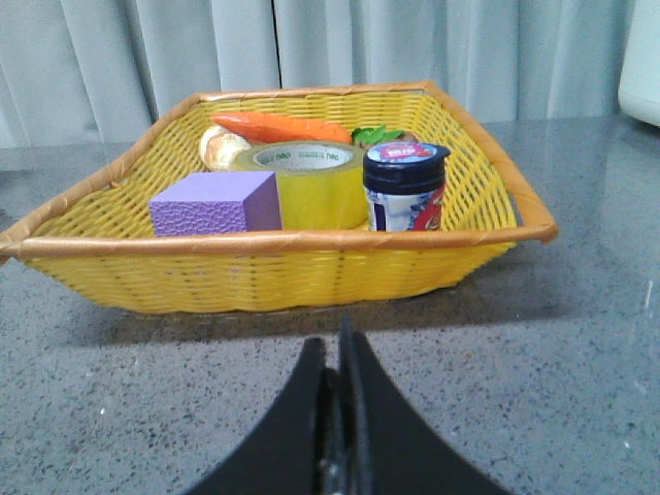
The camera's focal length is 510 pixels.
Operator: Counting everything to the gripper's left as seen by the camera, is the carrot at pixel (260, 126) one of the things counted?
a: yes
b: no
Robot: a
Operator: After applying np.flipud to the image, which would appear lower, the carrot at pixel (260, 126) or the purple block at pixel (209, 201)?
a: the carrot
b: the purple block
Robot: a
